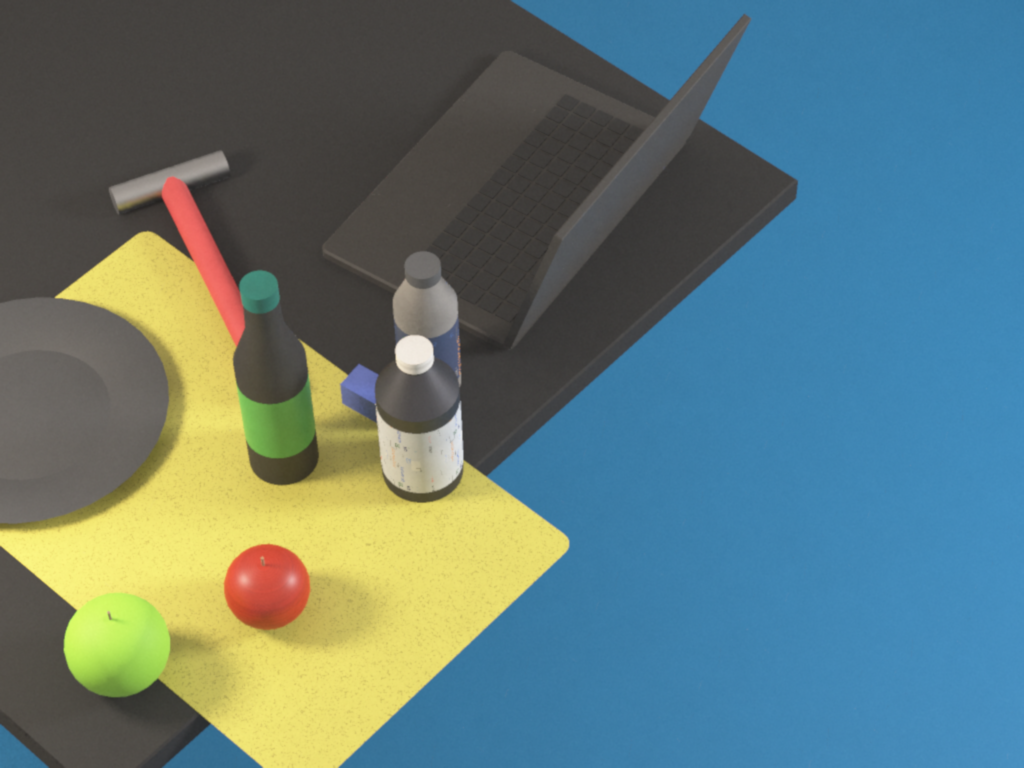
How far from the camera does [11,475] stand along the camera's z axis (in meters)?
2.11

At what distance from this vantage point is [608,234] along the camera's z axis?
7.428 feet

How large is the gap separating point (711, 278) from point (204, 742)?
0.89 m

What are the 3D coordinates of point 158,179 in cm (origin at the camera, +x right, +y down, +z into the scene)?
(-32.8, -19.0, 228.2)

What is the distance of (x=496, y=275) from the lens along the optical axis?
7.293 feet

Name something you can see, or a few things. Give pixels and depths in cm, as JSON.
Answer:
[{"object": "bottle", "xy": [419, 423], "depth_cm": 199.8}]

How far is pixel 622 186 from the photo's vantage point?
2.13 m

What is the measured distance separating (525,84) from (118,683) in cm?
75.5

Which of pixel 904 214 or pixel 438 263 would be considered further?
pixel 904 214

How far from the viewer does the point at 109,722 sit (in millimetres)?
1962

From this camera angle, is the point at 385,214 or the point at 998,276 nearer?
the point at 385,214

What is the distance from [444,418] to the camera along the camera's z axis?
2006 millimetres

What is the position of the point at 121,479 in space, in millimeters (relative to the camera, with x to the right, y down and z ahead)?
(-331, 81, 2089)

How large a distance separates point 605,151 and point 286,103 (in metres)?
0.32

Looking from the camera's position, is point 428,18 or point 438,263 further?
point 428,18

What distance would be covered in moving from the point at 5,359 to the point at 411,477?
398 mm

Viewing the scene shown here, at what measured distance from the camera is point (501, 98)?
2359 mm

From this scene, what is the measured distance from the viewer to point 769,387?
302.9 centimetres
